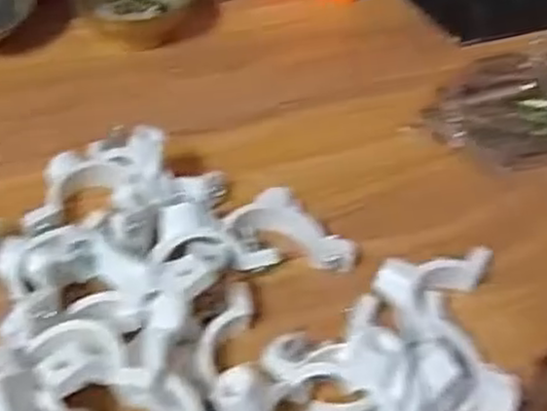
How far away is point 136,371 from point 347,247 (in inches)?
5.99

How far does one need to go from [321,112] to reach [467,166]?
0.337ft

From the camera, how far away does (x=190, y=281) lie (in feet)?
1.122

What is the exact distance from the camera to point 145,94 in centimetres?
50.9

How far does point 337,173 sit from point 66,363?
228 mm

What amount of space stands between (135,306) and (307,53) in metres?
0.270

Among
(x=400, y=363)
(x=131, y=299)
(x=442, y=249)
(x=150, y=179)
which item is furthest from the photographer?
(x=442, y=249)

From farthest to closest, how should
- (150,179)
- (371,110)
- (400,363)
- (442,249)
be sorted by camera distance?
1. (371,110)
2. (442,249)
3. (150,179)
4. (400,363)

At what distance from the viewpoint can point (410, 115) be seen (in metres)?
0.510

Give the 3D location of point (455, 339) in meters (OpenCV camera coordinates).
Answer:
(0.087, 0.063, 0.380)

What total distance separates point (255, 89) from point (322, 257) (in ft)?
0.533

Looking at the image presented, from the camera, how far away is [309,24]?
1.915 ft

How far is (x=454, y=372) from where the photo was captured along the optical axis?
33.0 centimetres

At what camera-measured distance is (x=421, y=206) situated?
472 millimetres

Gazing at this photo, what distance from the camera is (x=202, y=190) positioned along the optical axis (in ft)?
1.382

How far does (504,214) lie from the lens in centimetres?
46.8

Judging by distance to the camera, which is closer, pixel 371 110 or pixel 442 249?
pixel 442 249

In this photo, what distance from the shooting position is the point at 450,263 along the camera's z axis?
1.353 ft

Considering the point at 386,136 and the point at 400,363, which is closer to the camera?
the point at 400,363

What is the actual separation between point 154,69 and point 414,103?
189 millimetres

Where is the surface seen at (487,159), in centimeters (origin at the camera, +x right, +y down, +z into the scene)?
(13.6, -3.2, 48.6)

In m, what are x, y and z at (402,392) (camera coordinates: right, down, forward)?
(0.050, 0.073, 0.315)

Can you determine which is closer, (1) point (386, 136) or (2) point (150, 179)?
(2) point (150, 179)
